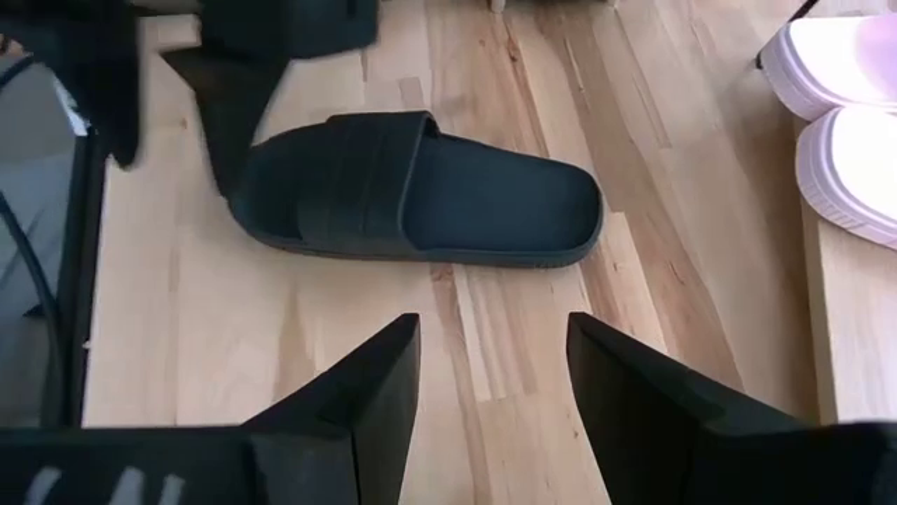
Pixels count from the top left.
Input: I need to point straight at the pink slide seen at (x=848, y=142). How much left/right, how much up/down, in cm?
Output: 23 cm to the right and 2 cm up
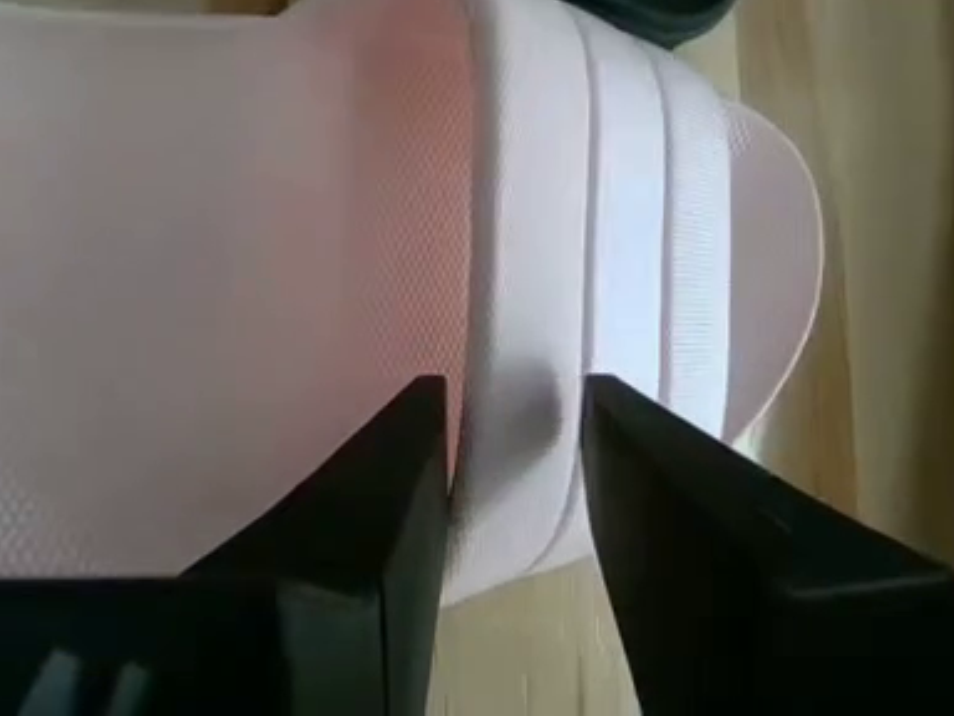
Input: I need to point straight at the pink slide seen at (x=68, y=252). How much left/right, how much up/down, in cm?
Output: 7 cm to the left and 2 cm up
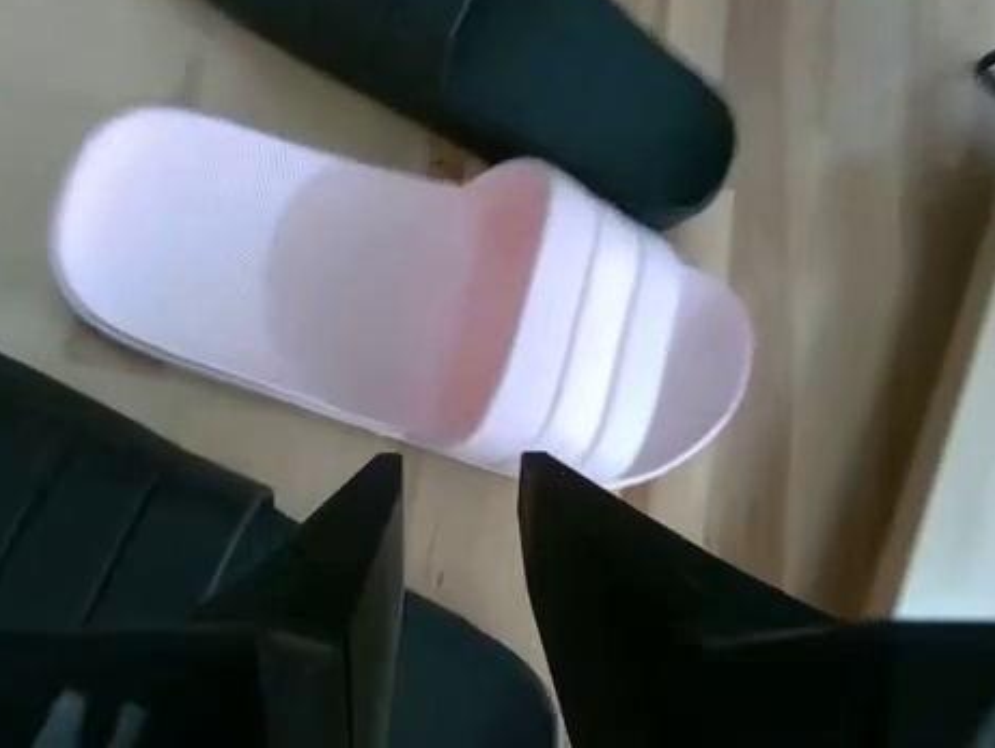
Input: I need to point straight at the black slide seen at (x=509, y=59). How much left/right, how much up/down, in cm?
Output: 3 cm to the right and 7 cm up
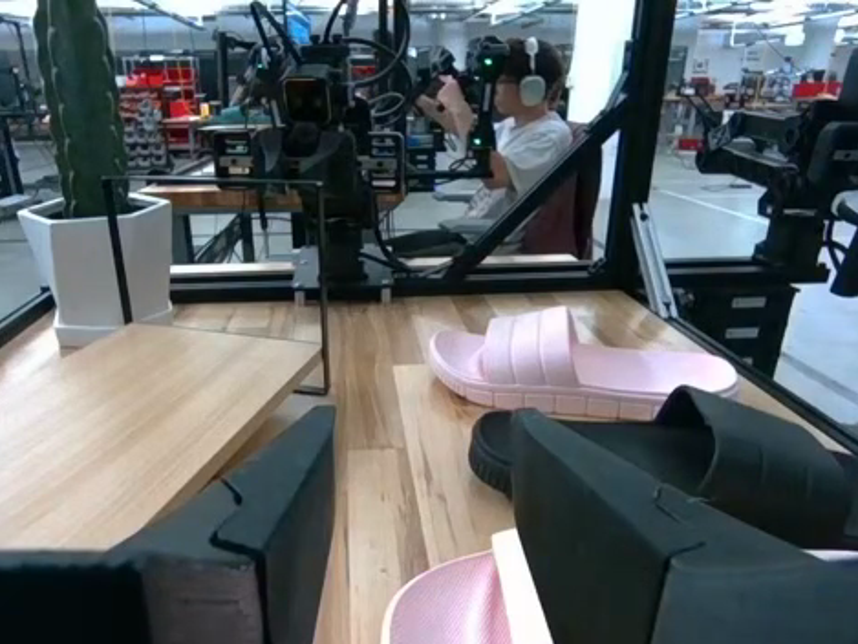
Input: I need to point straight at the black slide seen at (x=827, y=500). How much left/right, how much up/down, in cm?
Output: 23 cm to the right and 13 cm down
